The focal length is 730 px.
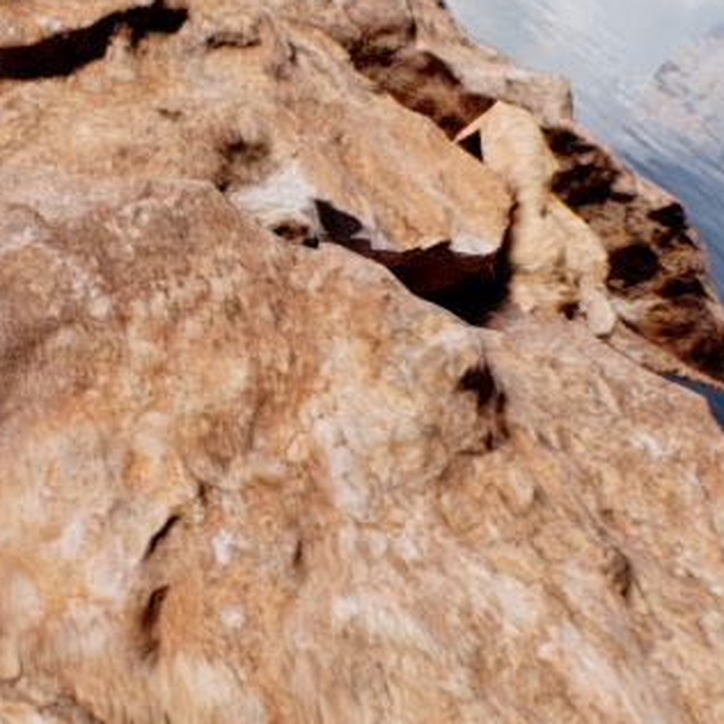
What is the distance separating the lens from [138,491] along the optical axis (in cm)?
1784

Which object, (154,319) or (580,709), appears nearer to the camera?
(154,319)

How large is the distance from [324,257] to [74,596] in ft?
52.9

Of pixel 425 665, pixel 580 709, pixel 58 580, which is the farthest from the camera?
pixel 580 709

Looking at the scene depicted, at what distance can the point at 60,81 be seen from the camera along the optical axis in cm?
2849

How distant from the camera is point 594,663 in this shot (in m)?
23.8

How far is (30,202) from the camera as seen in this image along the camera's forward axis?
65.2ft

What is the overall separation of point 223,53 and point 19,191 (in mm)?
18954

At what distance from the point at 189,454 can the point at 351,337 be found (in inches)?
362

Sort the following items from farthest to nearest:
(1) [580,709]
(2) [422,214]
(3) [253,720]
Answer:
(2) [422,214], (1) [580,709], (3) [253,720]

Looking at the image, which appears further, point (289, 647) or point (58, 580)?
point (289, 647)

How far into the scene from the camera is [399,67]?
5762cm

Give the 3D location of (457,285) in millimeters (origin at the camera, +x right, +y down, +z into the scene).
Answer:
(6520, -5815, 55276)

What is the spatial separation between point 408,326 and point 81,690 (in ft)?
56.3

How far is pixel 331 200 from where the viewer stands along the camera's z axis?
30745 mm

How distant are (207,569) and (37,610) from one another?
4.47m

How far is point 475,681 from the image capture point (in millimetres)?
20691

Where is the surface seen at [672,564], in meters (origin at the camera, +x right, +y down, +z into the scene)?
(11.79, 7.76, 32.55)

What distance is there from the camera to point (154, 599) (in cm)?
1682

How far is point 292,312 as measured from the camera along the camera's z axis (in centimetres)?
2531

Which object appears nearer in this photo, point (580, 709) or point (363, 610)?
point (363, 610)

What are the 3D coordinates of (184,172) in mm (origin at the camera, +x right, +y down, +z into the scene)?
(-6742, -7228, 26631)

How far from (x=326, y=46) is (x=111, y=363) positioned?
43294mm
